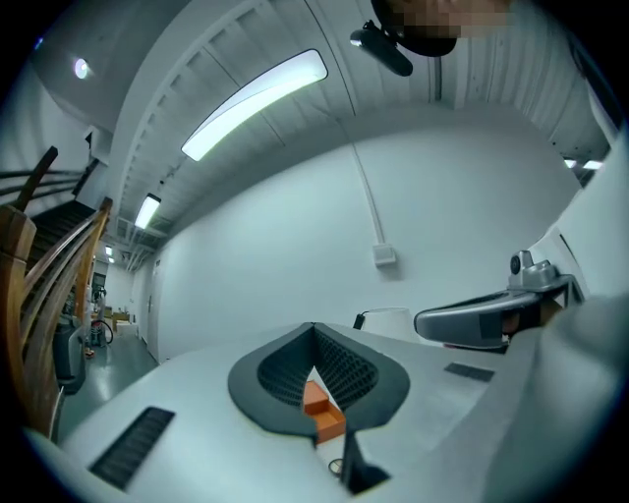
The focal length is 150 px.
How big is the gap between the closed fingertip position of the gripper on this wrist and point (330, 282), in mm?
587

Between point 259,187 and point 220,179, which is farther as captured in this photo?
point 220,179

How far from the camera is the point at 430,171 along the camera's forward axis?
0.635 meters

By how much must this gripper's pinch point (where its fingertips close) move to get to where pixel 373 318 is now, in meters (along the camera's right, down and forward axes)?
(0.165, 0.145, 0.286)

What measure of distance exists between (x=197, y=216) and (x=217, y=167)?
29.09 inches

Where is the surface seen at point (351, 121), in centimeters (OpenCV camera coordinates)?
(31.7, -112.9, 102.7)

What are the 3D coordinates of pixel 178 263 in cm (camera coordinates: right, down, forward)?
(-178.0, 16.4, 153.8)

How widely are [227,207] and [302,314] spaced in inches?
49.81

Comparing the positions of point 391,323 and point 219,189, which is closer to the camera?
point 391,323

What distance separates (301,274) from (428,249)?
2.019 feet

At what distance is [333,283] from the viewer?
67.8 centimetres

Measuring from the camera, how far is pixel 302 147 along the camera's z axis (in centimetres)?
114.4

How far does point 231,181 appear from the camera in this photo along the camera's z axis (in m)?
1.503

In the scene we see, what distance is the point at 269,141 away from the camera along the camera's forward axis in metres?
1.230

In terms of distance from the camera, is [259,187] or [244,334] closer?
[244,334]

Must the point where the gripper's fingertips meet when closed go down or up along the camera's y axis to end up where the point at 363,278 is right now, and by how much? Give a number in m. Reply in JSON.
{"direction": "down", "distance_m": 0.067}

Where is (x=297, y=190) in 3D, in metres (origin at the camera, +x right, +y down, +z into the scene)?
(-0.120, -0.423, 0.978)

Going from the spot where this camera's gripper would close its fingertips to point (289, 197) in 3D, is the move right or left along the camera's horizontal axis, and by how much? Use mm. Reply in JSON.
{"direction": "left", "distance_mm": 182}

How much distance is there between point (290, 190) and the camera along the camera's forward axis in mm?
1008

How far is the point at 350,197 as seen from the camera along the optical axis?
2.578 ft

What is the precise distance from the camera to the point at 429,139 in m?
0.685

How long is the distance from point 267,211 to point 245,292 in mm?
581

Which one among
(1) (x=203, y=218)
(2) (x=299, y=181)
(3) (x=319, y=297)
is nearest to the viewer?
(3) (x=319, y=297)

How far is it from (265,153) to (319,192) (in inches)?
37.83

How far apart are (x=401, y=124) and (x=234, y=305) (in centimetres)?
176.9

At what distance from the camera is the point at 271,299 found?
78.9 centimetres

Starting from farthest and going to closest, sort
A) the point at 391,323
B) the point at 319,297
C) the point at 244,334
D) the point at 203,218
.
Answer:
the point at 203,218, the point at 244,334, the point at 319,297, the point at 391,323
